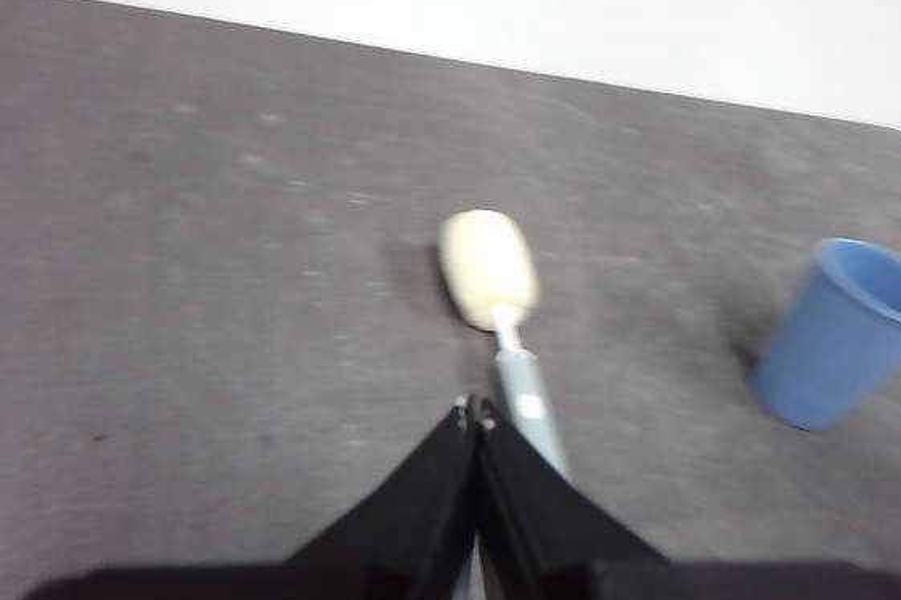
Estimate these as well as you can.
Q: How far are the fingers' ends from the cup? Give it in centimeters. Answer in a sentence.
A: The cup is located 35.8 centimetres from the end effector's fingertips.
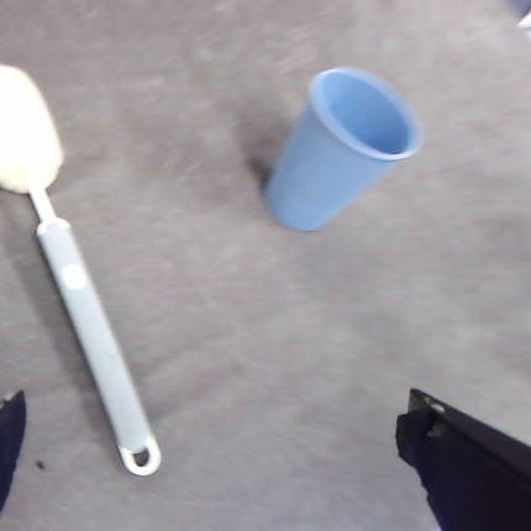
Q: How far are the fingers' ends from the grey handle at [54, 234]? Give it in centimeters. Answer in a sentence.
A: The grey handle is located 24.9 centimetres from the end effector's fingertips.
